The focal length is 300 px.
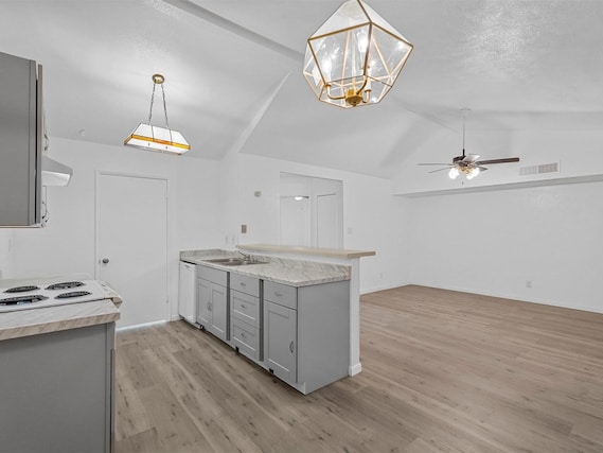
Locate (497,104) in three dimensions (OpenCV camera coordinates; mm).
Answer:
(2504, -1555, 3857)

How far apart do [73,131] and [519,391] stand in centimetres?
529

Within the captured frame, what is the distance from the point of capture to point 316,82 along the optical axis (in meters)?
1.47

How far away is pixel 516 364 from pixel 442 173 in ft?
13.1

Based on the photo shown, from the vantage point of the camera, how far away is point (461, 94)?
145 inches

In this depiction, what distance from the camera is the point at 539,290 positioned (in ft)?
18.0

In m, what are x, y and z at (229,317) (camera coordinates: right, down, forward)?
(-0.80, 1.02, 3.42)

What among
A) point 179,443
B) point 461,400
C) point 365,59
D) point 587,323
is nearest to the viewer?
point 365,59

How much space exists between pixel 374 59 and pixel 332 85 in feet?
0.67

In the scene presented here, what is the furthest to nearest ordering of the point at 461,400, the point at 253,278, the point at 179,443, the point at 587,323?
the point at 587,323 > the point at 253,278 > the point at 461,400 > the point at 179,443

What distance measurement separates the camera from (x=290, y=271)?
317 cm

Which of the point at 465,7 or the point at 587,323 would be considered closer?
the point at 465,7

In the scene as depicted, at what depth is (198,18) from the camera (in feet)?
8.10

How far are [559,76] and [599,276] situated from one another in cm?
393

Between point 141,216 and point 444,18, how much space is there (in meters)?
4.10

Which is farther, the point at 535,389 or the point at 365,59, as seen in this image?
the point at 535,389

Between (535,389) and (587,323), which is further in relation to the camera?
(587,323)

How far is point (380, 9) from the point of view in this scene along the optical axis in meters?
2.24

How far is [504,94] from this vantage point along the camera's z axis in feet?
11.4

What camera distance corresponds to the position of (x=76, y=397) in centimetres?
147

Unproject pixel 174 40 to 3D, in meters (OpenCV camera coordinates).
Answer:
(-1.12, -1.63, 2.69)

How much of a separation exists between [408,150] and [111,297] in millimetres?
5743

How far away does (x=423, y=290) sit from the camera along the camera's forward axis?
21.9 feet
